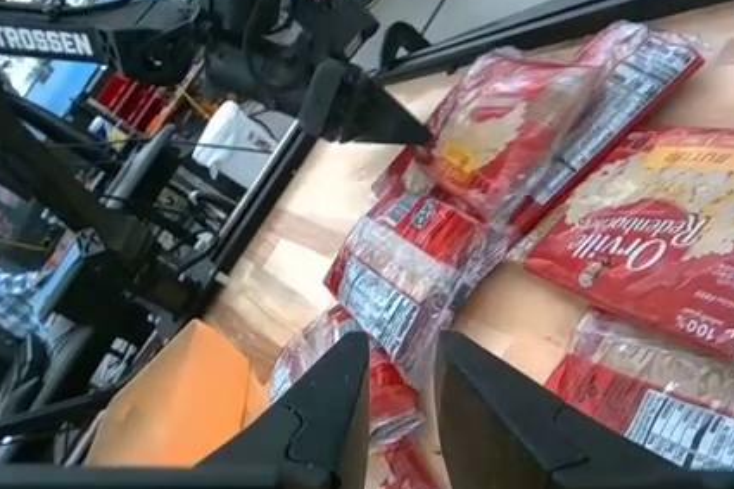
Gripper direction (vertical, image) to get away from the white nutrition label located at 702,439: up.
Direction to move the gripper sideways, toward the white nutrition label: right.
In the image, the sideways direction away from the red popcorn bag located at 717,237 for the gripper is left.
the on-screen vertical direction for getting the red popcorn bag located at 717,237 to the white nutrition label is down
